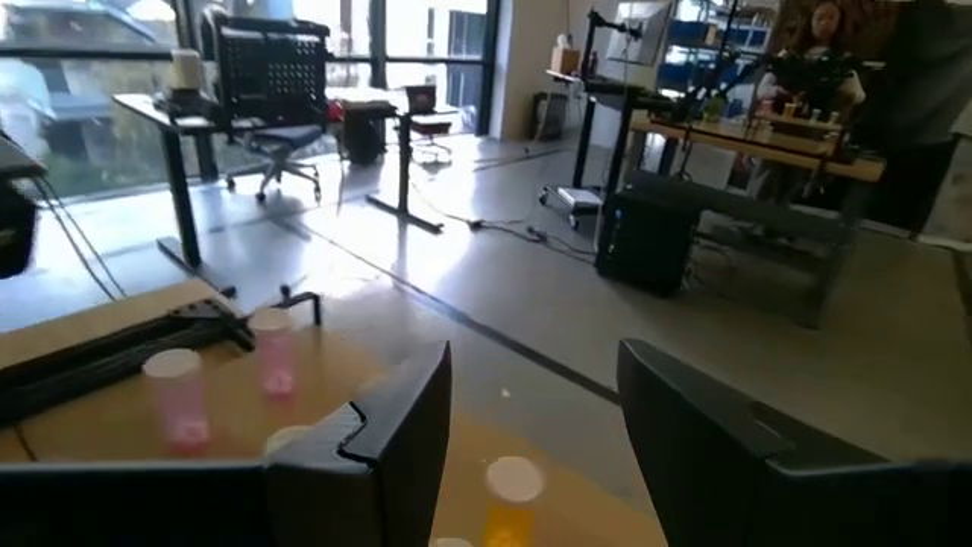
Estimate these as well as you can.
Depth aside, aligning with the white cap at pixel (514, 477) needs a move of 0.002 m left and 0.119 m down.
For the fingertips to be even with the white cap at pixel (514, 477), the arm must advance 0.091 m.
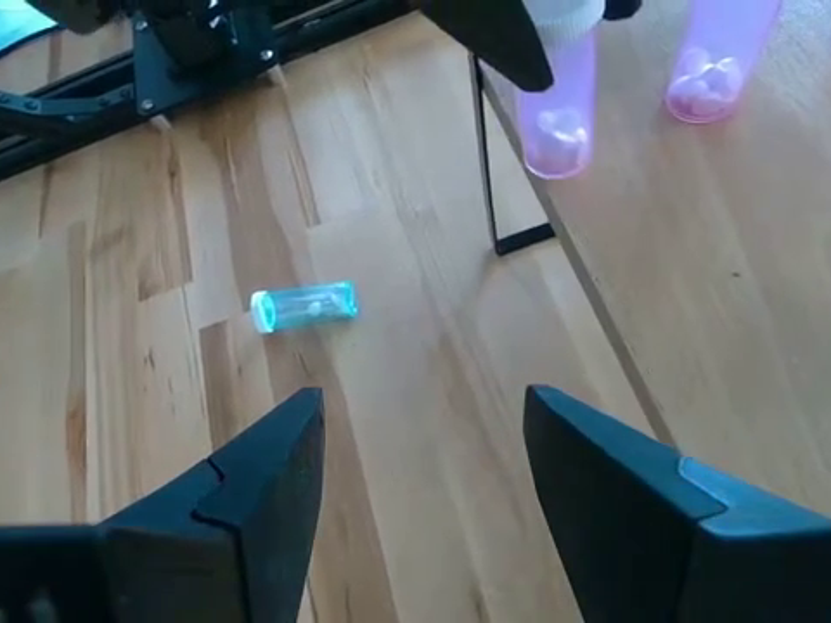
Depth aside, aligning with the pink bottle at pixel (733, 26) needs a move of 0.102 m right and 0.079 m up.
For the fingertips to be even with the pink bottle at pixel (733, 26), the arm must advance 0.102 m.
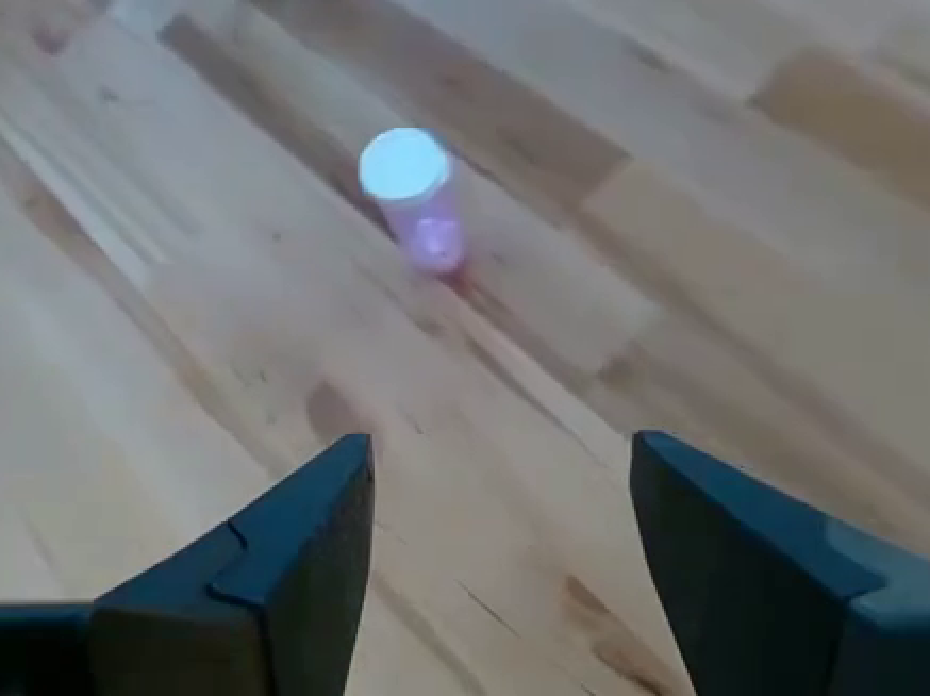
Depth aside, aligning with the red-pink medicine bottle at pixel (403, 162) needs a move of 0.025 m left and 0.032 m up.
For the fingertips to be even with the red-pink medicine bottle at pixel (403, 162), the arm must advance 0.123 m.
